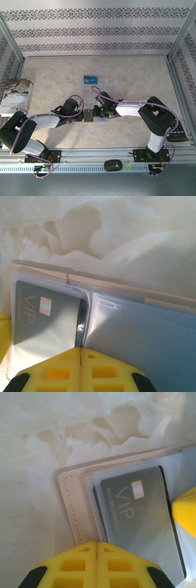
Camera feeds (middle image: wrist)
Operator: Should you shift left or right to be lined up with the blackish card at pixel x=46, y=318?
Robot: left
Operator: How far in the gripper's pointing direction does the blackish card at pixel x=46, y=318 lie beyond the fingertips? In m, please.
Robot: about 0.022 m
Operator: Is it an upward or downward move in the gripper's image to point at the blackish card at pixel x=46, y=318?
Robot: up
